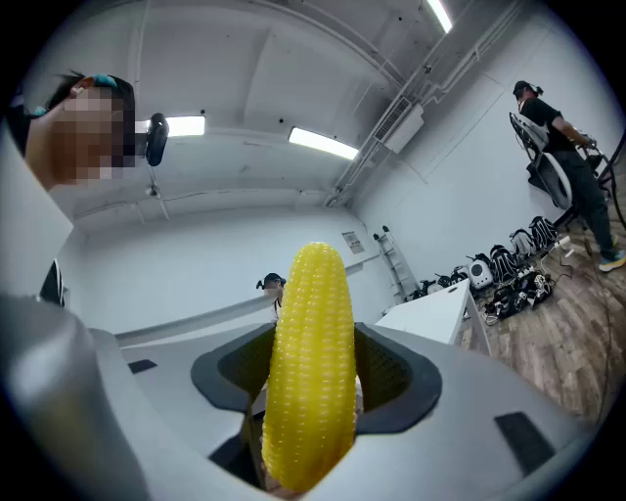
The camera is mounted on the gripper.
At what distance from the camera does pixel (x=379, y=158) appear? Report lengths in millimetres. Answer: Around 2845 mm.
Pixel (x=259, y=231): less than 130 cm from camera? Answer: No.
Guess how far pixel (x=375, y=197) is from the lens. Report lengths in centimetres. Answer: About 323.4 cm from the camera.
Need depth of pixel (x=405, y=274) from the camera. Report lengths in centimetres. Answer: It's about 289.2 cm away.
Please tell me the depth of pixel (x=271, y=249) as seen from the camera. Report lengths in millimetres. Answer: Looks like 2275 mm.
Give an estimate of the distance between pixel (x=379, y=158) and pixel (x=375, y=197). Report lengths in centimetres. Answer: My estimate is 90.2 cm.
